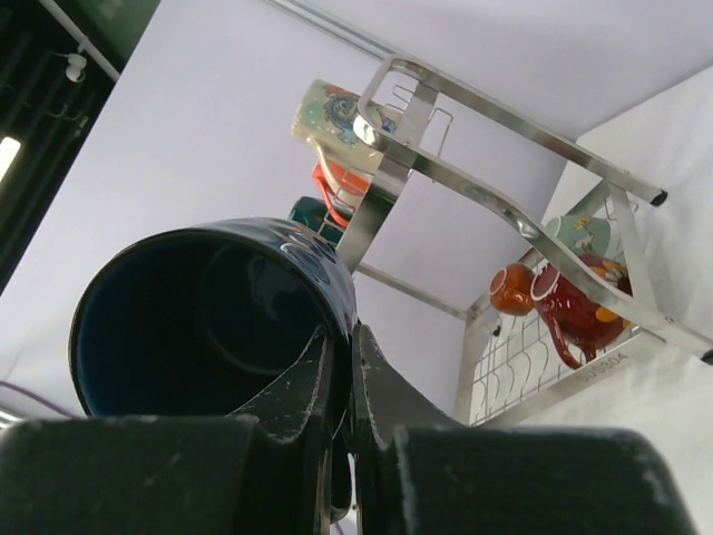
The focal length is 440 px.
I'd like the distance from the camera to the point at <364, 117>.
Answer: 42.3 centimeters
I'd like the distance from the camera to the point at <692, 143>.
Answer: 58.4 centimeters
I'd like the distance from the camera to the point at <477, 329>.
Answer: 84.1 centimeters
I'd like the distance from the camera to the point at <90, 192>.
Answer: 87.7 centimeters
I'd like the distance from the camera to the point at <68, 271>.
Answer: 86.9 centimeters
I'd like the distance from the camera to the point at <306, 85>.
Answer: 93.1 centimeters
